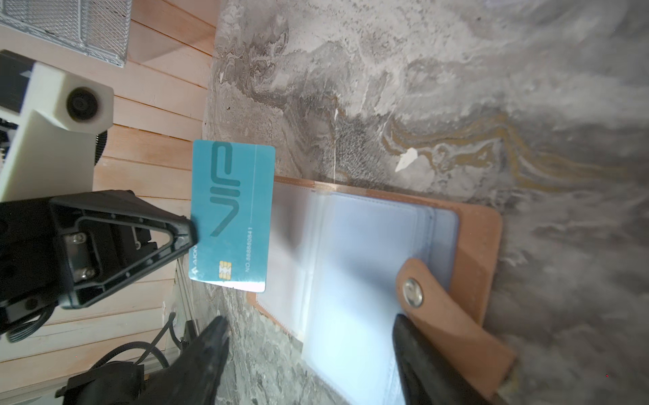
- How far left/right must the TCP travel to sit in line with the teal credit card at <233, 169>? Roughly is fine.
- 4 cm left
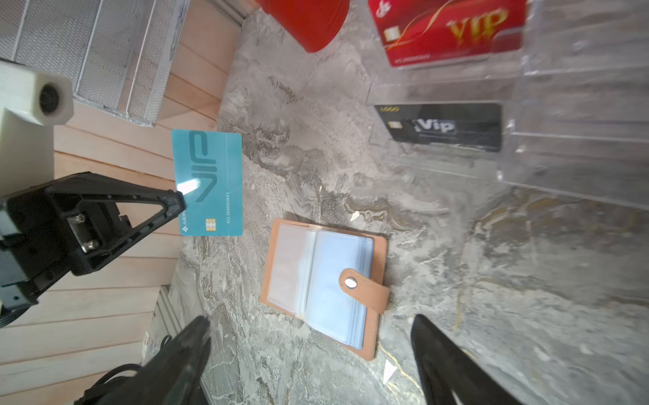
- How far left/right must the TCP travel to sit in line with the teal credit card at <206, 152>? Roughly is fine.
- 9 cm left
